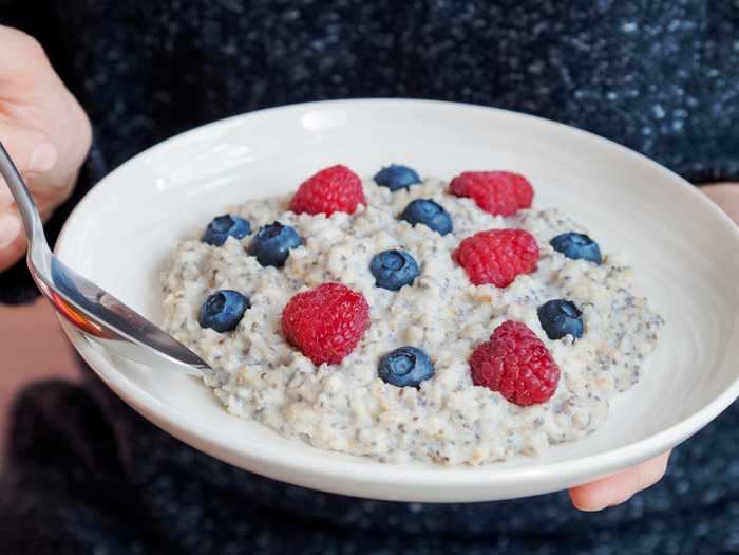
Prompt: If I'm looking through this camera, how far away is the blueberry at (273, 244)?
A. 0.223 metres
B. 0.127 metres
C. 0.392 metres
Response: C

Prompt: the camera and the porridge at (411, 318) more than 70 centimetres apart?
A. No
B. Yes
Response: A

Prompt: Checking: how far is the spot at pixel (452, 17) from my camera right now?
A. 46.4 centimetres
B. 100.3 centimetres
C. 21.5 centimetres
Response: A

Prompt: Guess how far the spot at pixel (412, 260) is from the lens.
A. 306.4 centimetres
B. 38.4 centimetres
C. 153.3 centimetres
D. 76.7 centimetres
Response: B

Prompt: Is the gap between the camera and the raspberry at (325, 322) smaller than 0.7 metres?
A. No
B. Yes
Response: B

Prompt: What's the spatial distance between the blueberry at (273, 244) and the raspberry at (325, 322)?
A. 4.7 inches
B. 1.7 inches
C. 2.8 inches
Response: B

